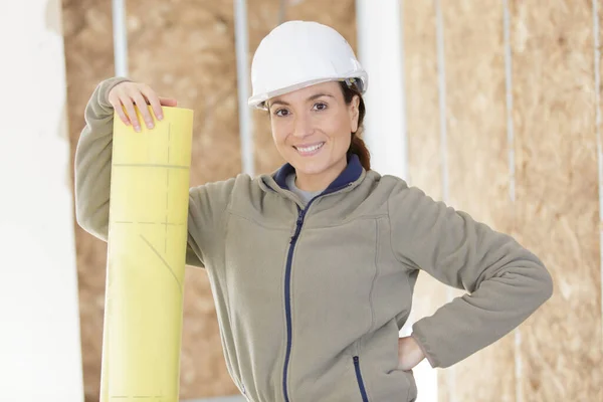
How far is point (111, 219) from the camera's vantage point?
171 cm

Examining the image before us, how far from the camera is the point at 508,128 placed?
9.94 feet

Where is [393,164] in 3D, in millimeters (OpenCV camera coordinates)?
(520, -207, 4062)

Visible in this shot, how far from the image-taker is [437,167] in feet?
11.9

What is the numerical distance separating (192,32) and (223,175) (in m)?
0.81

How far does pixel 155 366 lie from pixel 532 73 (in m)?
1.94

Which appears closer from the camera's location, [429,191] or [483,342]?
[483,342]

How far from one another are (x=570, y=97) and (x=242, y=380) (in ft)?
5.52

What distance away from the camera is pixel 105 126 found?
174cm

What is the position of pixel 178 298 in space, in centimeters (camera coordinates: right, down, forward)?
(-30, 24, 174)

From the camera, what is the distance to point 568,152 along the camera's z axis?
108 inches

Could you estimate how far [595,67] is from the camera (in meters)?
2.61

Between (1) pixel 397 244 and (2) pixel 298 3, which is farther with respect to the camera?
(2) pixel 298 3

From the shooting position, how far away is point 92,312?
387cm

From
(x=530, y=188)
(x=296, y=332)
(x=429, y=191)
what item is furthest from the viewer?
(x=429, y=191)

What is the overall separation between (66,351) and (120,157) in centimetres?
230

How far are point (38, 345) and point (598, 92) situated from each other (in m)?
2.82

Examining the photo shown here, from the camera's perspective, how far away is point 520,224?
116 inches

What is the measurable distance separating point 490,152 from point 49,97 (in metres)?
2.18

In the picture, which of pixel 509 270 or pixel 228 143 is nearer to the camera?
pixel 509 270

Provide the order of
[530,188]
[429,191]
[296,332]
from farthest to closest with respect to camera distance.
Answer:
1. [429,191]
2. [530,188]
3. [296,332]

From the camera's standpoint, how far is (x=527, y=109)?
2.89 metres

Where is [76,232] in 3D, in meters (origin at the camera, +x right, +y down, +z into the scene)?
(-1.18, 0.17, 3.78)
